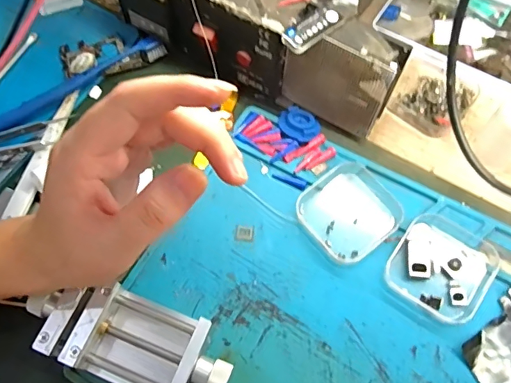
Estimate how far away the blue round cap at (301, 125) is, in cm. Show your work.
Edge pixels: (280, 113), (319, 134)
True size ≈ 3.6 cm
Apparent size = sqrt((319 - 280)^2 + (134 - 113)^2) = 44 px
Focal length ≈ 450 px
Depth = focal length * true size / apparent size = 450 * 3.6 / 44 = 36.8 cm
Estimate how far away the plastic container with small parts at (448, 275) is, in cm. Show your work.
Edge pixels: (395, 247), (485, 296)
True size ≈ 7.2 cm
Apparent size = sqrt((485 - 395)^2 + (296 - 247)^2) = 102 px
Depth = focal length * true size / apparent size = 450 * 7.2 / 102 = 31.8 cm
